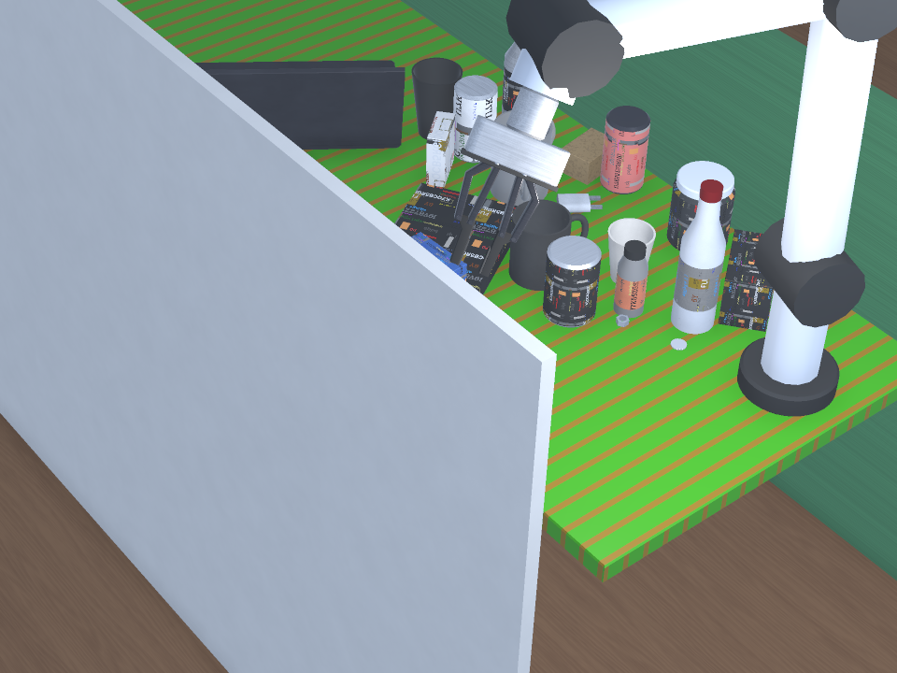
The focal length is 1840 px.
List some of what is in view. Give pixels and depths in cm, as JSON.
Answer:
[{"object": "plug", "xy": [578, 202], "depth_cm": 273.7}, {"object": "box", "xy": [745, 286], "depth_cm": 250.4}]

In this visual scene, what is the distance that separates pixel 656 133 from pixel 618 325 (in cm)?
79.8

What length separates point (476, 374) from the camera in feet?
6.50

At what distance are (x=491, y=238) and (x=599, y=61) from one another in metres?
0.62

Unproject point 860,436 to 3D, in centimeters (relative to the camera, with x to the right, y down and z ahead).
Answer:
(70.5, 17.2, 314.6)

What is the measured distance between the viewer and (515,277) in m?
2.61

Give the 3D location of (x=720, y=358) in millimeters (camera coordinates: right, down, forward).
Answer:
(371, 30, 2503)

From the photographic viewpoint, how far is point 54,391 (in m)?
3.17

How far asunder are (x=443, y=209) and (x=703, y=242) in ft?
1.42

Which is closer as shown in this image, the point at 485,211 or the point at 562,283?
the point at 562,283

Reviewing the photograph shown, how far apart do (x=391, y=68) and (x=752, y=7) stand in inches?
29.56

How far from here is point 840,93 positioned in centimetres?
211.1

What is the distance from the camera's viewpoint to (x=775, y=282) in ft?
7.61

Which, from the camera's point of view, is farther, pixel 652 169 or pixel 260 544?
pixel 652 169

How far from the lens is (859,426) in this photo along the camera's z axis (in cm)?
313.7

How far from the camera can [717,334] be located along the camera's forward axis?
2541 millimetres

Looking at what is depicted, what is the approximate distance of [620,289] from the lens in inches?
99.87

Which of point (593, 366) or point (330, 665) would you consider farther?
point (330, 665)
